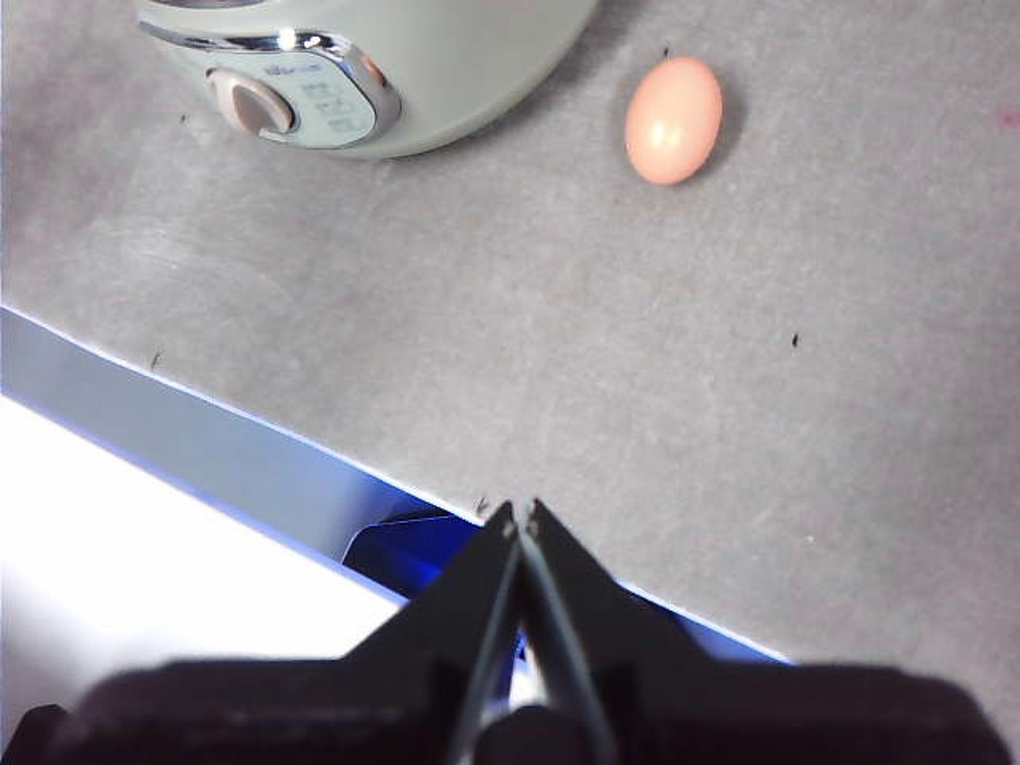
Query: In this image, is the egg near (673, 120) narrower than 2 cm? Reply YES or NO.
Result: NO
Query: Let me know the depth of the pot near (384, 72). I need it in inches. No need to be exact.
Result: About 12 in
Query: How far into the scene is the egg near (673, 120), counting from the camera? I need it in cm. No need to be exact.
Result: About 32 cm
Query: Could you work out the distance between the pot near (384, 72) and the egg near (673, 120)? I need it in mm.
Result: About 128 mm
